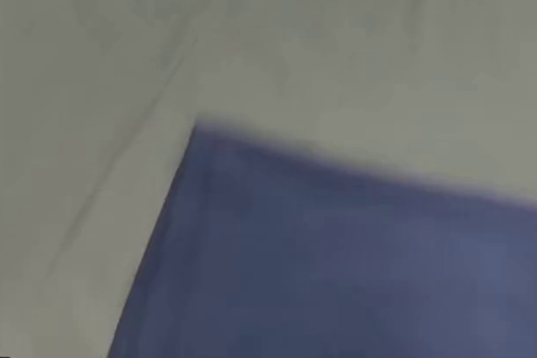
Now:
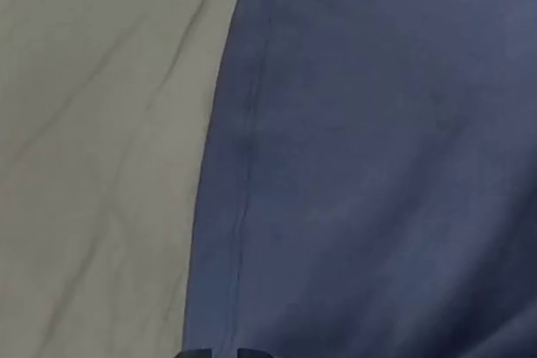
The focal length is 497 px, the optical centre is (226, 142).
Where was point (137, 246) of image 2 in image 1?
out of view
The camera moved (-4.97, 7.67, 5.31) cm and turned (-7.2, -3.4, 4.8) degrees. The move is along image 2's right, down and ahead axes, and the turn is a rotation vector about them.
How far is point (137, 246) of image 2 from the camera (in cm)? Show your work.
In image 1: out of view, so can't triangulate
Estimated depth ≈ 16.8 cm
